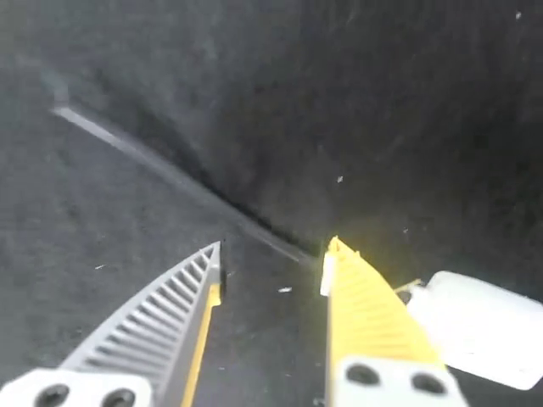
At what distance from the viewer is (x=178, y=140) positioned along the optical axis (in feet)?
0.412

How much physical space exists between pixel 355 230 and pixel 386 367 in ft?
0.225

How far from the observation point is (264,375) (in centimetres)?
16.6

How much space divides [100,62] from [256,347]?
0.394ft

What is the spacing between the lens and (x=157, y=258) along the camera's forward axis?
0.143m

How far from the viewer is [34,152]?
0.127 metres

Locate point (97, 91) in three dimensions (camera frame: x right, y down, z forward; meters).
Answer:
(-0.051, -0.033, 0.119)

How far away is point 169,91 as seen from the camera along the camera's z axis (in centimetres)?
12.0

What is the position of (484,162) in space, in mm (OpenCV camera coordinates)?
(75, -12, 131)

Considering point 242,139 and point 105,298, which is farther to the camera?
point 105,298

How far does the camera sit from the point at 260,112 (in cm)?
12.3

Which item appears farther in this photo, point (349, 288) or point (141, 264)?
point (141, 264)

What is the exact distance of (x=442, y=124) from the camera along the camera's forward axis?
0.412 feet

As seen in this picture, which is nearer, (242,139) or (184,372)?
(184,372)

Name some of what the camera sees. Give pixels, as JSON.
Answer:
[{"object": "cord", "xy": [169, 174]}]

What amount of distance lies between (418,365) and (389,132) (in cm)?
7.5

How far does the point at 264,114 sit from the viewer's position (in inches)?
4.83

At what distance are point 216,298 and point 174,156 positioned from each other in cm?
4.8
